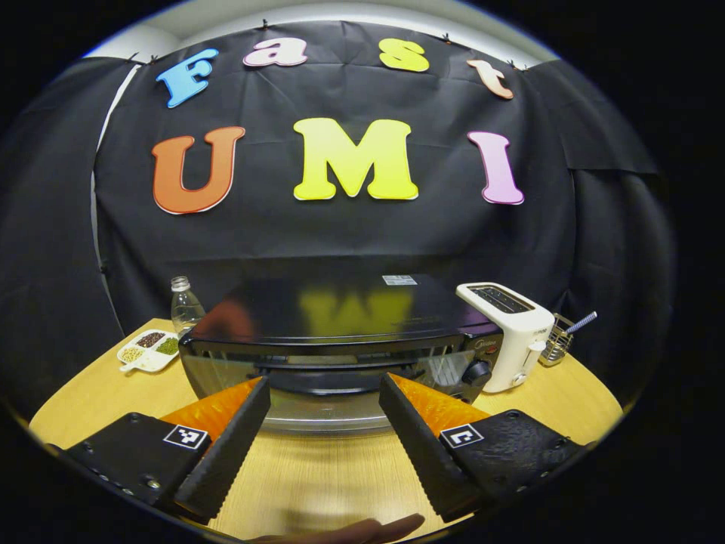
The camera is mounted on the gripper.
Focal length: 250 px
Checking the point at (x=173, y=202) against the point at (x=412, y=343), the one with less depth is the point at (x=412, y=343).
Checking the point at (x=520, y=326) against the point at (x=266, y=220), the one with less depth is the point at (x=520, y=326).
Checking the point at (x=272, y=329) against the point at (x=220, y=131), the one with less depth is the point at (x=272, y=329).
